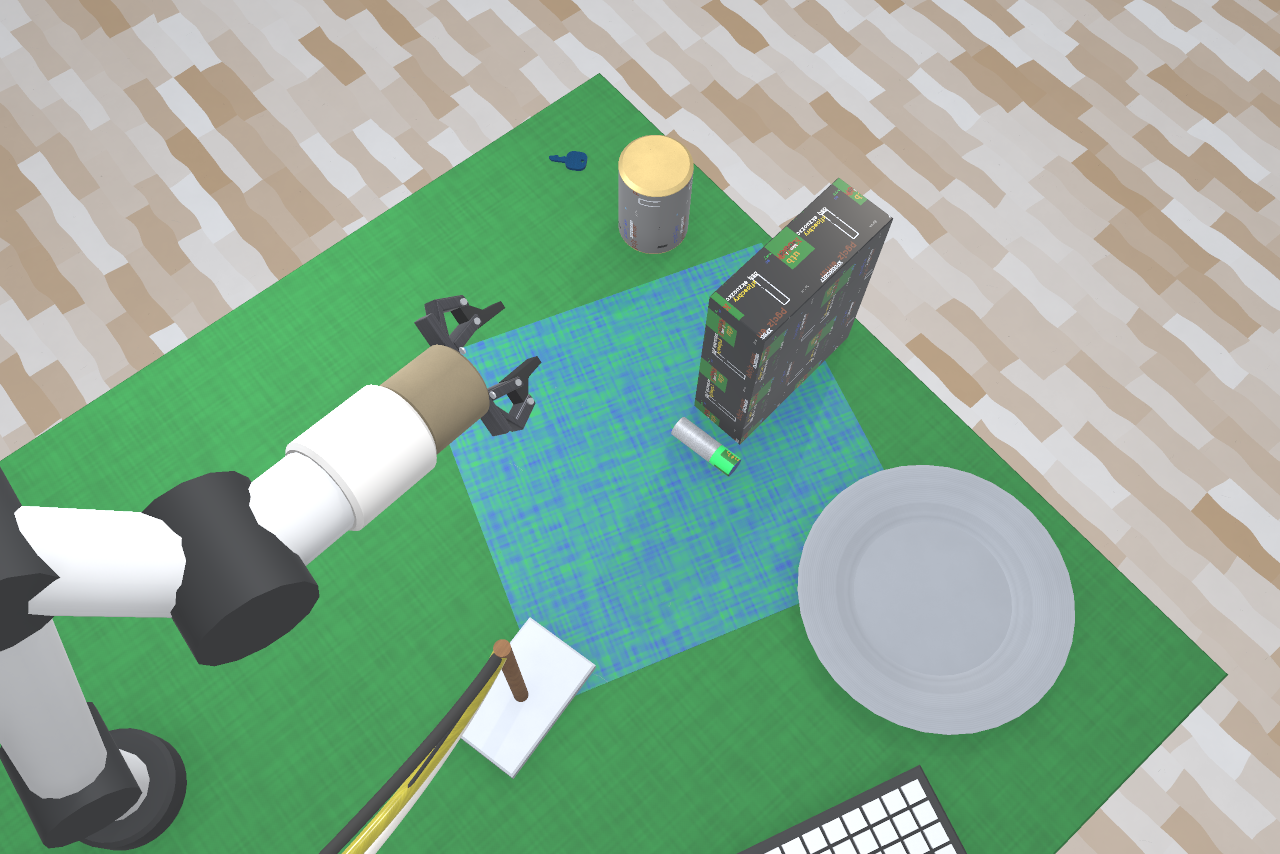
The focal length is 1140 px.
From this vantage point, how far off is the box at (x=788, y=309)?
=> 932 mm
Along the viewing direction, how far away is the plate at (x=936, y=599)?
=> 1050 mm
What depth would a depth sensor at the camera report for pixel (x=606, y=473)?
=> 1100 mm
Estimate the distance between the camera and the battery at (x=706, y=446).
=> 1091 mm
